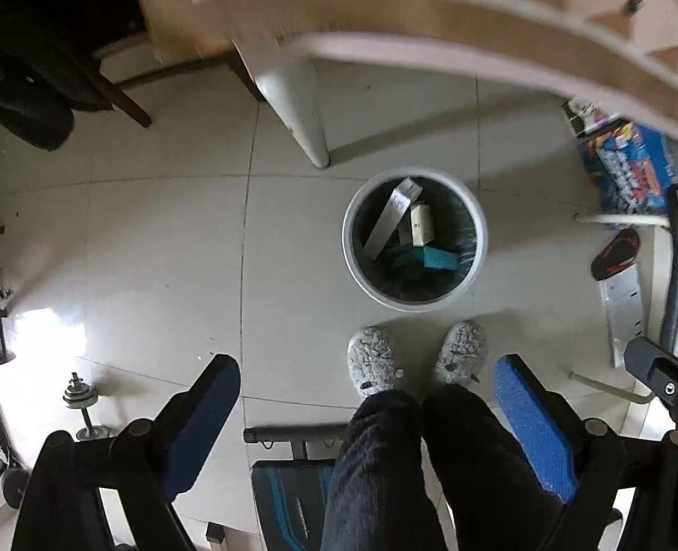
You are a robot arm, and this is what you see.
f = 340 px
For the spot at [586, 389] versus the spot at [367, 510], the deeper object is the spot at [586, 389].
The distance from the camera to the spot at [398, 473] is 45 centimetres.
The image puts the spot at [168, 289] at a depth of 85 centimetres.
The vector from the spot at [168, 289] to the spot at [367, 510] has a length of 75 centimetres.
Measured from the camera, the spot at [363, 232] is 66 centimetres away.
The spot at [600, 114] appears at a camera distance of 61 centimetres.
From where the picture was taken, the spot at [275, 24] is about 17 centimetres away.
